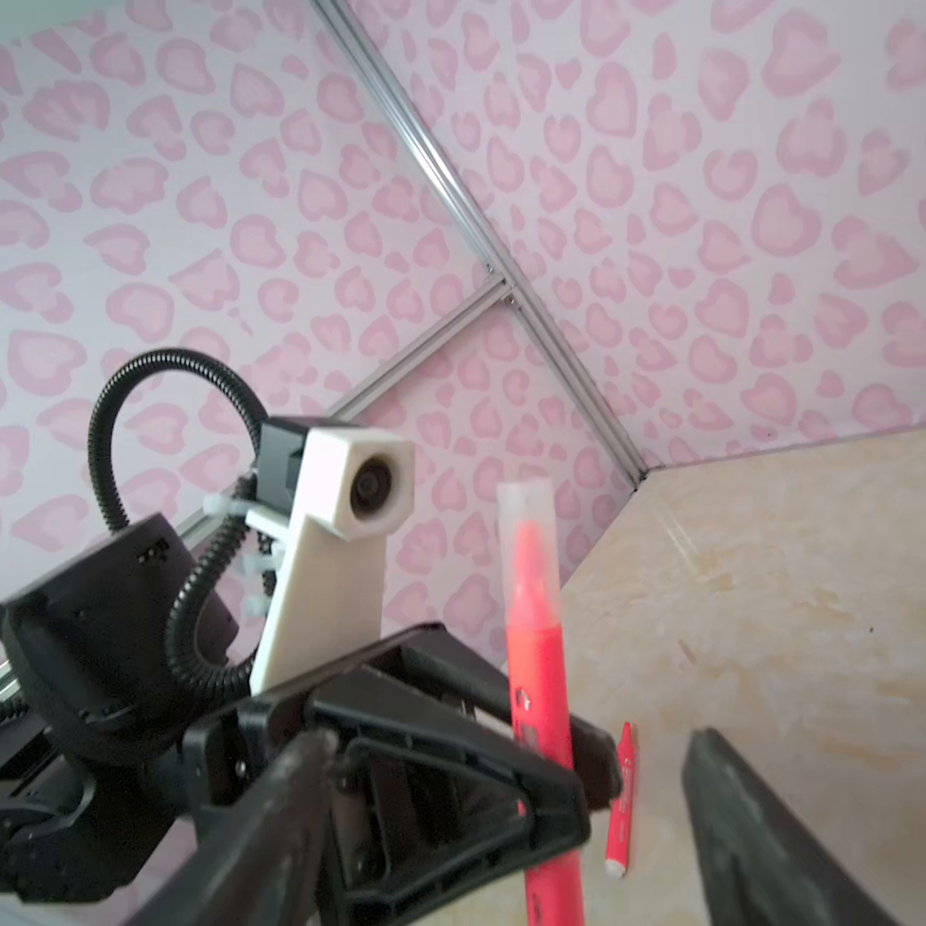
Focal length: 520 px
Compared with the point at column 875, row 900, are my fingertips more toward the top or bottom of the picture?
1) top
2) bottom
1
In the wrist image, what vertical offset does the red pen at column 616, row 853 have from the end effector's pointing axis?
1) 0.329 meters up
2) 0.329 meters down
2
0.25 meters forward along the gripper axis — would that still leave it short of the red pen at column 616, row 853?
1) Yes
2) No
2
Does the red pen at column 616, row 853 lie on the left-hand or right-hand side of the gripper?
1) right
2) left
1
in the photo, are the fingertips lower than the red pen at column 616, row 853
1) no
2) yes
1
